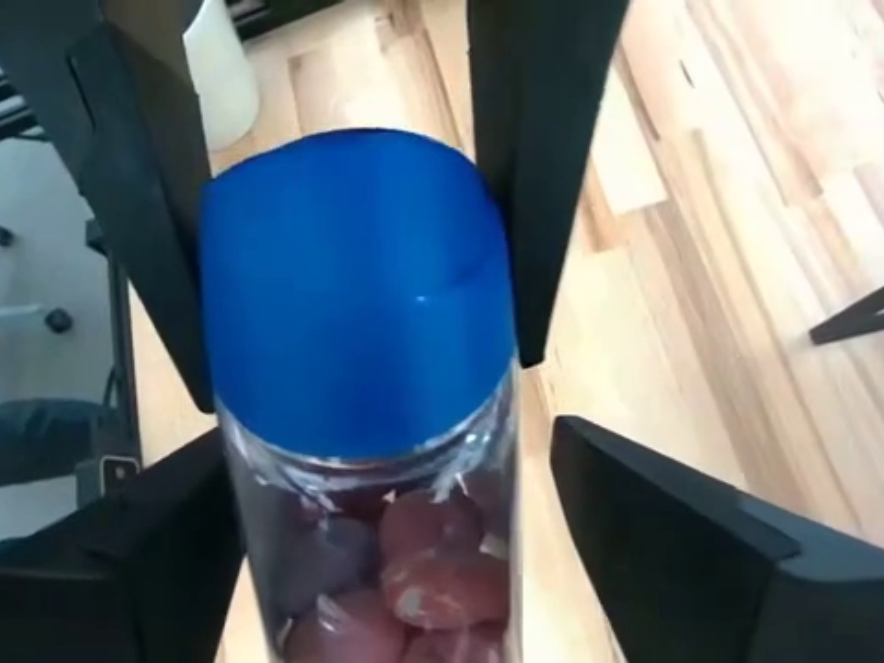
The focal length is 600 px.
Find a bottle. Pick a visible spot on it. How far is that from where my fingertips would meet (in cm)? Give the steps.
Where the fingertips would meet: at (414, 438), depth ≈ 10.9 cm
Bottle: at (358, 291), depth ≈ 5.9 cm
Ahead = object depth - fingertip depth = 5.9 - 10.9 = -5.0 cm
Right of the fingertips ≈ -1.0 cm
Down from the fingertips ≈ -2.3 cm
Total distance = √(ahead² + right² + down²) = √((-5.0)² + (-1.0)² + (-2.3)²) = 5.6 cm
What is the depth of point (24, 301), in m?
1.72
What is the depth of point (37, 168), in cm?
186.8
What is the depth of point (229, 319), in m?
0.07
